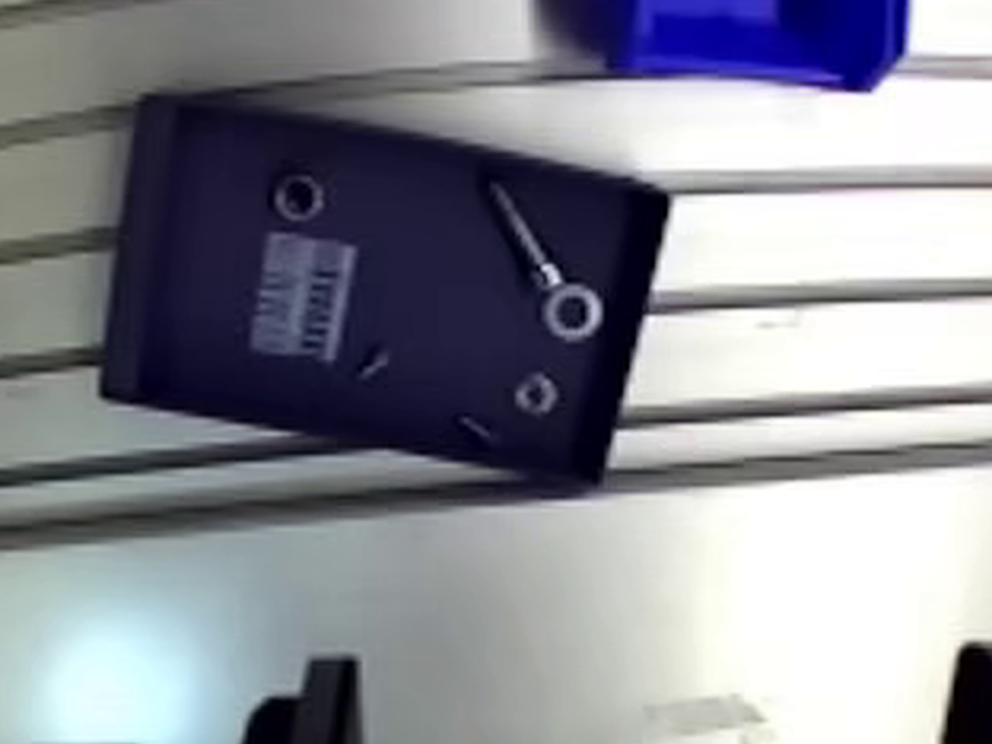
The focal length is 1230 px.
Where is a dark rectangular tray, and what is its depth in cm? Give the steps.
Location: (271, 306)
Opposite edges: (117, 240), (637, 335)
Size in the image = sqrt((637 - 117)**2 + (335 - 240)**2) = 529 px
Real size ~ 21.0 cm
Distance from the camera = focal length * real size / size in the image = 1230 * 21.0 / 529 = 48.8 cm
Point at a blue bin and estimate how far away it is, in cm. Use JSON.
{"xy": [745, 1], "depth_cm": 45.1}
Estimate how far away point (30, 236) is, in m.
0.481
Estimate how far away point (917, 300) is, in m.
0.506
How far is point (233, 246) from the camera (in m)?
0.481
